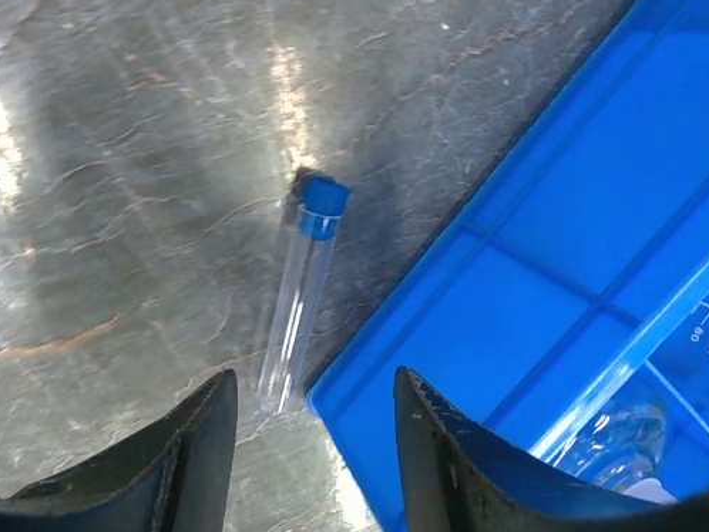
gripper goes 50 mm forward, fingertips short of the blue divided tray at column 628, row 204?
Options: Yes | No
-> No
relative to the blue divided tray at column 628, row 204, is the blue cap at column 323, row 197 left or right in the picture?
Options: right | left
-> left
